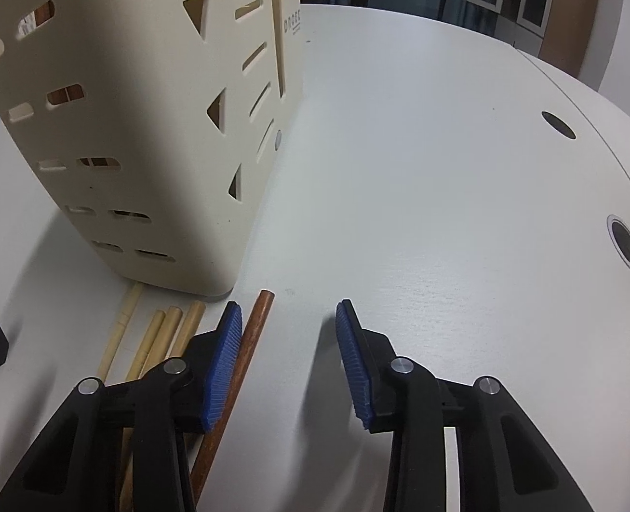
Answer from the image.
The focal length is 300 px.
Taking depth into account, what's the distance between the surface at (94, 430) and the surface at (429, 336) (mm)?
131 mm.
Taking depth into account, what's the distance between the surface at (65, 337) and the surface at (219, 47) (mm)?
155 mm.
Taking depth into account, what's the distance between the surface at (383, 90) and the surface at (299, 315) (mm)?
236 mm.
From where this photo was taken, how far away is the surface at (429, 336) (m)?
0.13 m.
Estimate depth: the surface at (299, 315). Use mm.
130 mm.
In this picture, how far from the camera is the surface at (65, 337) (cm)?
11 cm.
